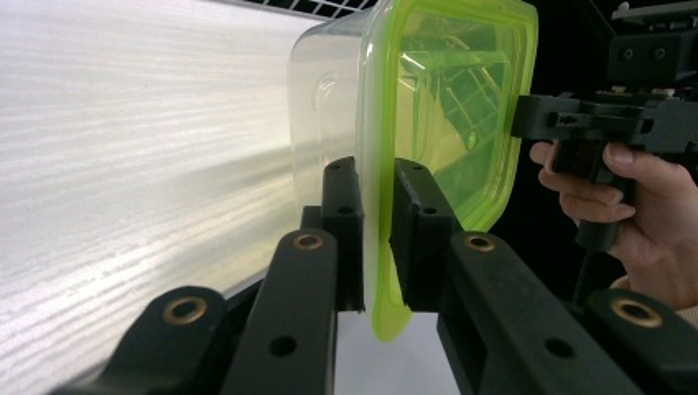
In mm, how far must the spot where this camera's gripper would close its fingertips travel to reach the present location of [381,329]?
54

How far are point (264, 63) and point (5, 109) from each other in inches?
9.83

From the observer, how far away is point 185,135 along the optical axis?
0.364 meters

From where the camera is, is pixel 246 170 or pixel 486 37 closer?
pixel 486 37

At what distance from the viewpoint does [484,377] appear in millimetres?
61

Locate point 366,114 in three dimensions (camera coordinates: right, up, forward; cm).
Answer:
(0.5, 2.4, 10.3)

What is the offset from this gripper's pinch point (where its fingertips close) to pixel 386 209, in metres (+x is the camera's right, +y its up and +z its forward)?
(0.006, -0.008, 0.001)

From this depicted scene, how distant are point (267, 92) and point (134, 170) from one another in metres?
0.188

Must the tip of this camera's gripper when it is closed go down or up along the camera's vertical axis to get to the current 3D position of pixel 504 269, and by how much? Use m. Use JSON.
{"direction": "down", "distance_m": 0.018}

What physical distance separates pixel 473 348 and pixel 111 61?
392mm

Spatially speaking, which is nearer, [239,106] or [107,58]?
[107,58]

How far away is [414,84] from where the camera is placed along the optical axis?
0.592 ft

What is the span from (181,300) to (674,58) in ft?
1.000

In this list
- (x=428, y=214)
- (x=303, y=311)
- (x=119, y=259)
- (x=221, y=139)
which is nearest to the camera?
(x=303, y=311)

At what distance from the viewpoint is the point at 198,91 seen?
1.266 feet

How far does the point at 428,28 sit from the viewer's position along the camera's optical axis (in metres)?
0.167

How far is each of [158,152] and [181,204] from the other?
2.21 inches

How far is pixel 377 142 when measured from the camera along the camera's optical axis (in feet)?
0.339

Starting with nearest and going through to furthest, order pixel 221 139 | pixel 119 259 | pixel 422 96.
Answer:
pixel 422 96, pixel 119 259, pixel 221 139

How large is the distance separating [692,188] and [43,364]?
1.450 feet

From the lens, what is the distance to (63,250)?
0.264 meters

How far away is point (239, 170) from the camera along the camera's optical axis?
39.7 centimetres

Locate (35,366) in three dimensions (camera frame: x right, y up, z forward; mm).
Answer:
(-200, -107, 227)

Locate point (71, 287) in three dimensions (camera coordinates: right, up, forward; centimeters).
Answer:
(-20.1, -6.5, 25.7)

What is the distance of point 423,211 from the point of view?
0.275 feet

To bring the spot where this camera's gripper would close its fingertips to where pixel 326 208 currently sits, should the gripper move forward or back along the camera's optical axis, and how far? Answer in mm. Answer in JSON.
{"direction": "back", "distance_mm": 21}

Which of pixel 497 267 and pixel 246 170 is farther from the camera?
pixel 246 170
